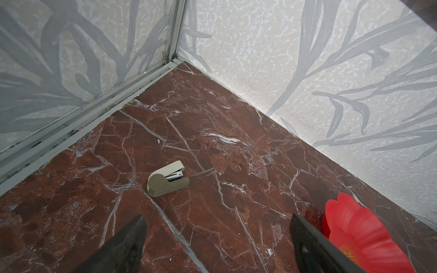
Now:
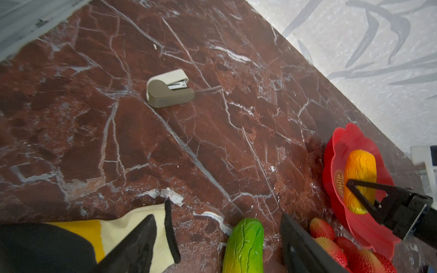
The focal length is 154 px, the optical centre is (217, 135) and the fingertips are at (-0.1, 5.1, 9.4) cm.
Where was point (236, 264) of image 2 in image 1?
out of view
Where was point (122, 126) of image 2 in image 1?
[121, 219]
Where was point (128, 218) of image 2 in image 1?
out of view
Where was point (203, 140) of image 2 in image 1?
[197, 225]
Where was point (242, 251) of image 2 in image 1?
out of view
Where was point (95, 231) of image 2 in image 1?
out of view
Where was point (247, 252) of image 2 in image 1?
out of view
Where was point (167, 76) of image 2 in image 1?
[166, 169]
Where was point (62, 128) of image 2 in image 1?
[67, 228]
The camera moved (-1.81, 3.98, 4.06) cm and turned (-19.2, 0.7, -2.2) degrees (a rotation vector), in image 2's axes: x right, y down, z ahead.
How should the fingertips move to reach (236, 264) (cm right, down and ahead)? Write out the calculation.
In image 1: out of view, so can't triangulate
Depth by eye: about 17.4 cm
Right of the camera: about 2.1 cm
Down from the camera: about 13.7 cm
Offset = (right, down, depth) - fingertips = (2.1, 13.7, 17.4) - (-0.1, 5.1, 9.4) = (2.2, 8.6, 8.0) cm
Between the fingers? no
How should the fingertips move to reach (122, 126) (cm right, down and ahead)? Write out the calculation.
In image 1: (121, 219)
Lens distortion: small, but non-square pixels can throw off triangulation
Depth by eye: about 19.4 cm
Right of the camera = (x - centre x) * depth / focal length = (122 - 217) * 19.4 / 154 = -12.0 cm
Down from the camera = (y - centre y) * depth / focal length = (126 - 135) * 19.4 / 154 = -1.1 cm
Offset = (right, down, depth) - fingertips = (-12.0, -1.1, 19.4) - (-0.1, 5.1, 9.4) = (-11.9, -6.2, 10.0) cm
Between the fingers? no
